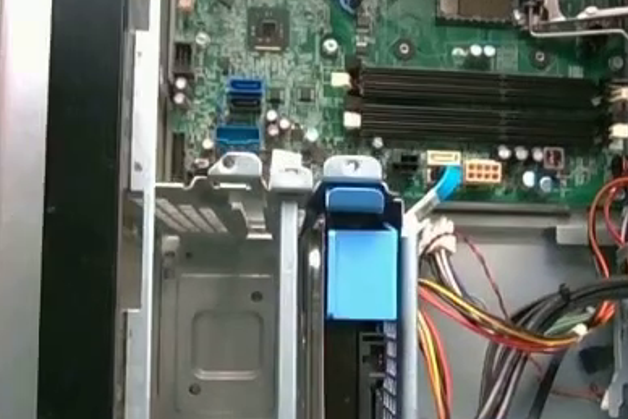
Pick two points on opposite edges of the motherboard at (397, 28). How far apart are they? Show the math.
True span ≈ 24.1 cm
Edges: (172, 21), (625, 37)
Apparent span = √((625 − 172)² + (37 − 21)²) = 453 px
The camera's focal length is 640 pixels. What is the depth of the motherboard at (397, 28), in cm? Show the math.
Distance from the camera = focal length × true span ÷ apparent span = 640 × 24.1 ÷ 453 = 34.0 cm
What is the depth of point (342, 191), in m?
0.183
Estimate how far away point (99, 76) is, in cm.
16.5
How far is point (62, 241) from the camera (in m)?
0.162
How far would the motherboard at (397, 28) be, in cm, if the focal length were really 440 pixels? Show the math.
Distance from the camera = focal length × true span ÷ apparent span = 440 × 24.1 ÷ 453 = 23.4 cm
